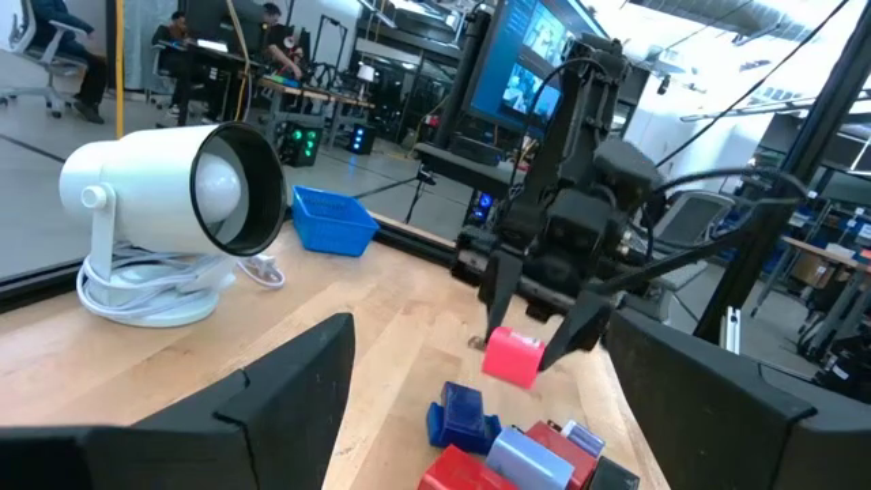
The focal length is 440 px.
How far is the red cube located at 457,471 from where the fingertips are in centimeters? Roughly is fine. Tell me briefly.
approx 22 cm
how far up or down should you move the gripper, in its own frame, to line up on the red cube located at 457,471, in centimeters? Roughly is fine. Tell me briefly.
You'd move 18 cm down.
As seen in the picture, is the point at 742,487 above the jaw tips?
No.
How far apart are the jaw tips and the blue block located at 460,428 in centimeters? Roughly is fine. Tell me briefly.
The gap is 25 cm.
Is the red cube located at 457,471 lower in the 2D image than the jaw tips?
Yes.
